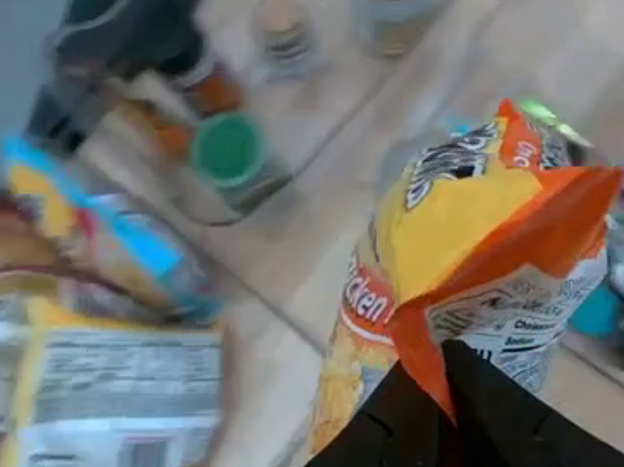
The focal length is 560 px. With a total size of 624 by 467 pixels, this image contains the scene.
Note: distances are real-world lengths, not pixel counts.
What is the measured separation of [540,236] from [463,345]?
0.024 m

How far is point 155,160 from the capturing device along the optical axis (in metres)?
0.454

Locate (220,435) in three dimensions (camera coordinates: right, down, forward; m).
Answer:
(-0.066, 0.150, 0.416)

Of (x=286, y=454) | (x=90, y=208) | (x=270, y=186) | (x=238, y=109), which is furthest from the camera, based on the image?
(x=238, y=109)

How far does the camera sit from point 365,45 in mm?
439

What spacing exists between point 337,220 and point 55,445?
0.231 meters

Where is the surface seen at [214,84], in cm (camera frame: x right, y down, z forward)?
(-6.6, -10.2, 39.9)

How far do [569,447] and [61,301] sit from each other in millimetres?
321

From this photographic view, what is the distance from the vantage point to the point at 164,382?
355 mm

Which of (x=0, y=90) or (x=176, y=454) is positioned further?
(x=0, y=90)

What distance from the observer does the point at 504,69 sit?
1.378ft

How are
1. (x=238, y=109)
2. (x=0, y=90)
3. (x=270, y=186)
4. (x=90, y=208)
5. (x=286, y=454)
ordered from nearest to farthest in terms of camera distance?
(x=90, y=208) < (x=270, y=186) < (x=286, y=454) < (x=238, y=109) < (x=0, y=90)

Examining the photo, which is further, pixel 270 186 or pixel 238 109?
pixel 238 109

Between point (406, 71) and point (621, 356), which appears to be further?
point (406, 71)

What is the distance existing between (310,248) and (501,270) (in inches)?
13.15

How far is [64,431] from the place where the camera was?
0.324m

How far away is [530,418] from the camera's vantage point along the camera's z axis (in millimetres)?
67

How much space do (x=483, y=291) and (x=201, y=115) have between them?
14.31 inches

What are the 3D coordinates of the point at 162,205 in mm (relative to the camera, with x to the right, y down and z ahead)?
(-113, -21, 448)

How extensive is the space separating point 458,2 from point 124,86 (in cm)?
25.8

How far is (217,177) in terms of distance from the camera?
327mm

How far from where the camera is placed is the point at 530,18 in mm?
422

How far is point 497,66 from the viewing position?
421 millimetres
